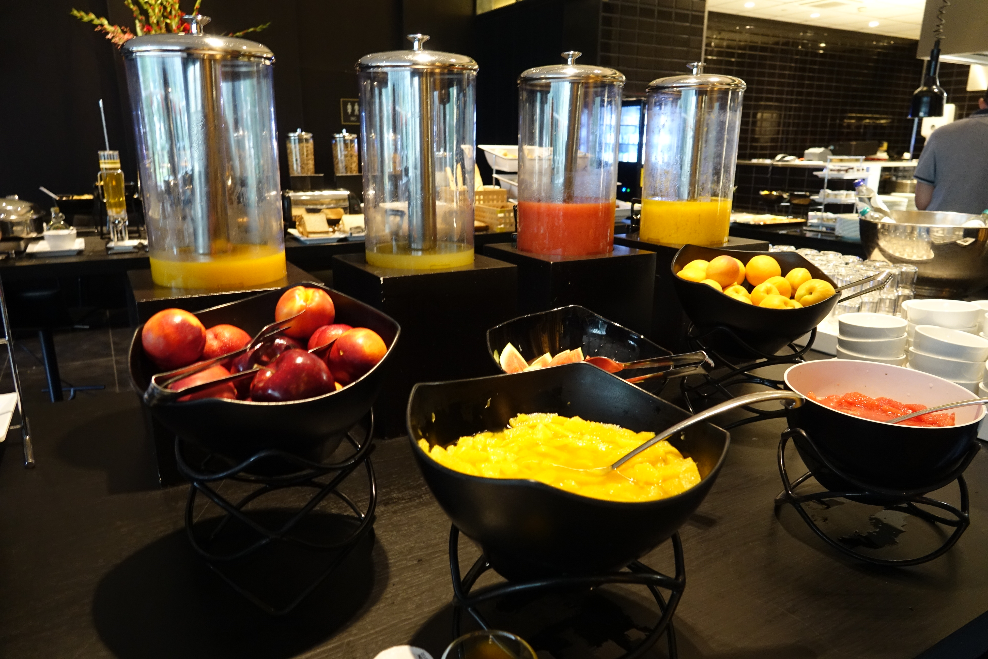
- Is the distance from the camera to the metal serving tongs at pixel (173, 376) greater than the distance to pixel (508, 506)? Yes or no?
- yes
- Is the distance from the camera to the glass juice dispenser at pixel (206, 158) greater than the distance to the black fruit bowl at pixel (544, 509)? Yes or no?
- yes
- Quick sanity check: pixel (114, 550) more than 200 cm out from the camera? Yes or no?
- no
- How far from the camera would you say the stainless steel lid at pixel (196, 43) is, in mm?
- Roughly 1232 mm from the viewpoint.
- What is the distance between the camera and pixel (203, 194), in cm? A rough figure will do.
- About 132 cm from the camera.
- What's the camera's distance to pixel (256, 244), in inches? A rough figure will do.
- Around 55 in.
